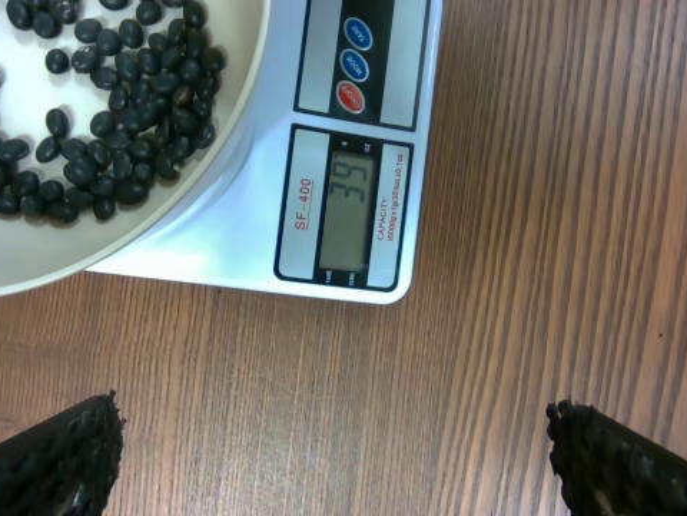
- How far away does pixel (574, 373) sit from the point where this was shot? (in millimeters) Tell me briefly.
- From where the picture was taken, pixel (574, 373) is about 227 mm away.
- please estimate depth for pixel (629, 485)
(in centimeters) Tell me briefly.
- From the lens, pixel (629, 485) is about 7.5 cm away.
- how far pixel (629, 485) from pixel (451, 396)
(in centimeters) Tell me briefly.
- Going straight from pixel (629, 485) to pixel (451, 396) covers 15.3 cm.
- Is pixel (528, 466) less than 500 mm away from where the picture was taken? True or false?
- True.
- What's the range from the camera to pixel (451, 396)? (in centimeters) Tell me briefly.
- The depth of pixel (451, 396) is 22.4 cm.
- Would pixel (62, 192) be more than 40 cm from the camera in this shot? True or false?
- False.
